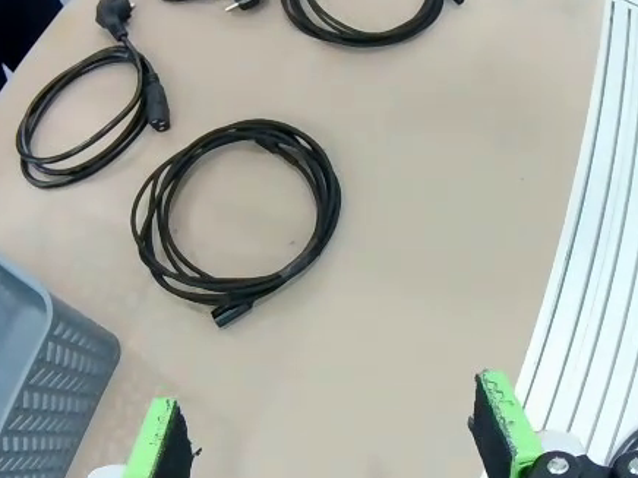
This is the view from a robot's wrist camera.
### For this image, determine the depth of point (277, 85). A rough figure will do. Reply in plain English.
48 centimetres from the camera.

### Along the viewing direction, how far away is point (318, 268)? A rough figure will do. Reply in plain English.
That's 42 centimetres.

### Measure the straight-line distance from point (160, 319) to point (56, 72). A rough figure will do. Reply in plain English.
Approximately 31 centimetres.

### Which lies at the greater depth: point (193, 404) or point (546, 29)? Reply in plain English.
Point (546, 29), I'd say.

### From where the camera sits, does point (3, 111) lie nearer than point (160, 319)?
no

